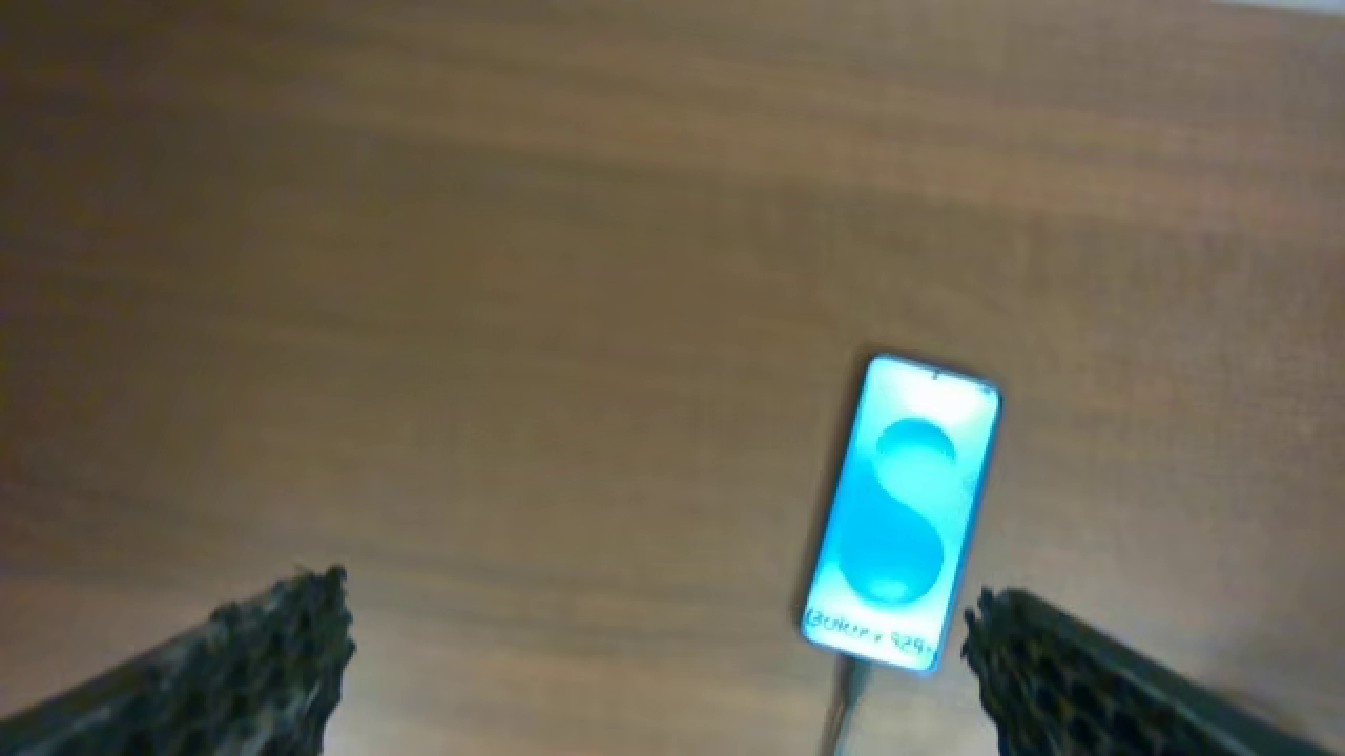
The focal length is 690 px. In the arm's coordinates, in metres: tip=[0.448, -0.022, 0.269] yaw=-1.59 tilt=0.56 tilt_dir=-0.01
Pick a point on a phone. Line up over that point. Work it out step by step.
Phone: pixel (927, 410)
Where the gripper would land: (676, 495)
Error right in the picture: about 0.132 m
Error up in the picture: about 0.046 m
Picture right, in the arm's axes = (cos(yaw), sin(yaw)) = (cos(-1.59), sin(-1.59)) = (-0.019, -1.000)
Picture up, in the arm's axes = (-sin(yaw), cos(yaw)) = (1.000, -0.019)
Move = error right * picture right + error up * picture up = 0.132 * (-0.019, -1.000) + 0.046 * (1.000, -0.019) = (0.043, -0.133) m
Target = tip + move = (0.448, -0.022) + (0.043, -0.133) = (0.491, -0.155) m
Distance to move = sqrt(0.043^2 + (-0.133)^2) = 0.140 m
Lined up to begin with (within 0.02 m)? 0.140 >= 0.02, so no
